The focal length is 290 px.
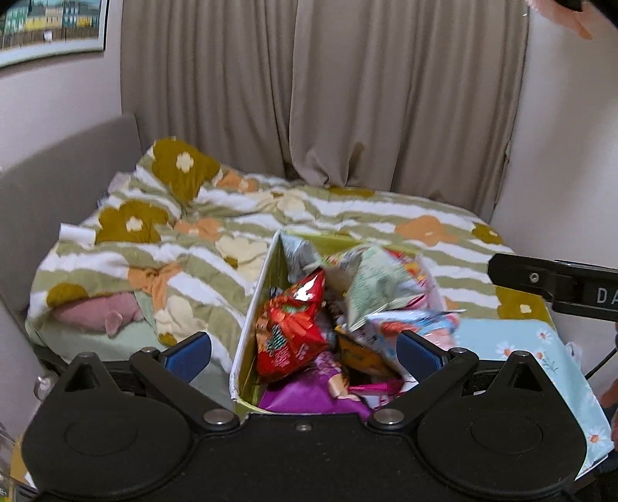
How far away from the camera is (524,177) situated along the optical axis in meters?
1.133

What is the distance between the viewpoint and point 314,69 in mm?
1099

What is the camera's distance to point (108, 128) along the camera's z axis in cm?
102.0

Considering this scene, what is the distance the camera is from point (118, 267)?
0.686m

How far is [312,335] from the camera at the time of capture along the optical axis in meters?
0.276

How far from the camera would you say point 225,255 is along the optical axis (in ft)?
2.948

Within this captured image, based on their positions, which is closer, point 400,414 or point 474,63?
point 400,414

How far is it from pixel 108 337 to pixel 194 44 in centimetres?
137.7

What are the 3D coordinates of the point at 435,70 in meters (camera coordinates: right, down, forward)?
(0.667, -1.001, 1.092)

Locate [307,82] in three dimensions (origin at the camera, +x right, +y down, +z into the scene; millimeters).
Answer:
(18, -846, 1121)

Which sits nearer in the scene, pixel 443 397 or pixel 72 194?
pixel 443 397

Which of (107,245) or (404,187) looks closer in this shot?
(107,245)

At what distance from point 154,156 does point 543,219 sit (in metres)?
1.781

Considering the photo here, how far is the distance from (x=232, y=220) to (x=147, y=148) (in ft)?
2.715

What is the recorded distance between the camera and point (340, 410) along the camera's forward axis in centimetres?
27.2

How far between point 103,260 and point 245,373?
640 mm

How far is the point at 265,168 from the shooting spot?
1502 millimetres
